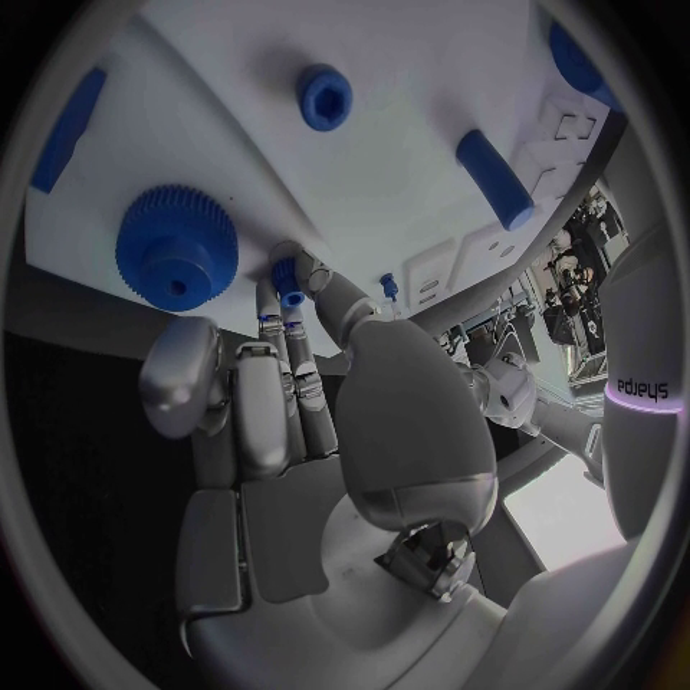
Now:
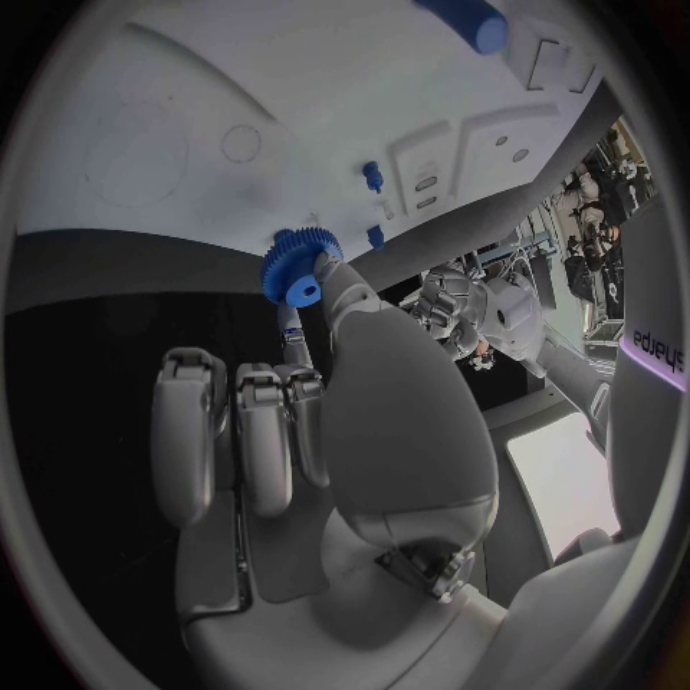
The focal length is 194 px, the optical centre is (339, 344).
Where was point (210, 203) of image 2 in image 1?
[244, 300]
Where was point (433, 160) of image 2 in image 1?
[438, 269]
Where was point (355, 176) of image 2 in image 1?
[374, 284]
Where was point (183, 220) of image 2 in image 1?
[214, 310]
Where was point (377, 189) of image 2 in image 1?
[392, 297]
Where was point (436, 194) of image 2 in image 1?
[436, 292]
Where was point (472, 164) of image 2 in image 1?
[467, 266]
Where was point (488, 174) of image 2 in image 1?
[479, 269]
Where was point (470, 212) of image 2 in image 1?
[460, 296]
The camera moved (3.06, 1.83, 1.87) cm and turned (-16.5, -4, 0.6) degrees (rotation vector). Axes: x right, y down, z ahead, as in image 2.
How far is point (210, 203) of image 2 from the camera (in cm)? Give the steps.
Same point in image 1: (244, 300)
Lens distortion: too large to triangulate
Depth by eye ≈ 10.8 cm
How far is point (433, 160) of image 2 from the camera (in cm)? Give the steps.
Same point in image 1: (438, 269)
Lens distortion: too large to triangulate
Depth by eye ≈ 12.8 cm
